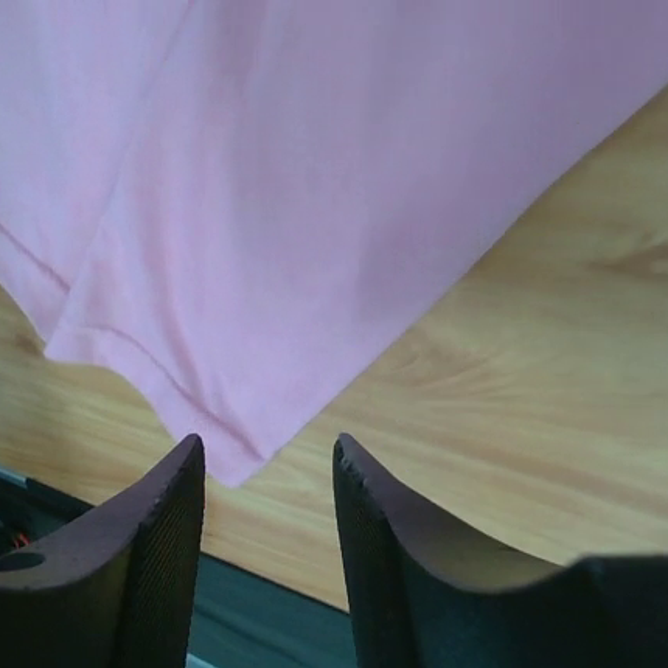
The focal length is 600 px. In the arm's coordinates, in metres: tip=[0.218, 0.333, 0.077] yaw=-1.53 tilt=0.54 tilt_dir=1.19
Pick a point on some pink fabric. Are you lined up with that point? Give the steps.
Pink fabric: pixel (221, 194)
Going straight down, the gripper lands at: (366, 328)
Gap right in the image ≈ -0.053 m
Gap up in the image ≈ 0.035 m
Image right, in the arm's axes = (cos(yaw), sin(yaw)) = (cos(-1.53), sin(-1.53)) = (0.041, -0.999)
Image up, in the arm's axes = (-sin(yaw), cos(yaw)) = (0.999, 0.041)
Move = gap right × image right + gap up × image up = -0.053 × (0.041, -0.999) + 0.035 × (0.999, 0.041) = (0.033, 0.054) m
New position = tip + move = (0.218, 0.333) + (0.033, 0.054) = (0.251, 0.387) m
Length of the move = √(0.033² + 0.054²) = 0.063 m
Lined up (within 0.02 m)? 0.063 ≥ 0.02, so no
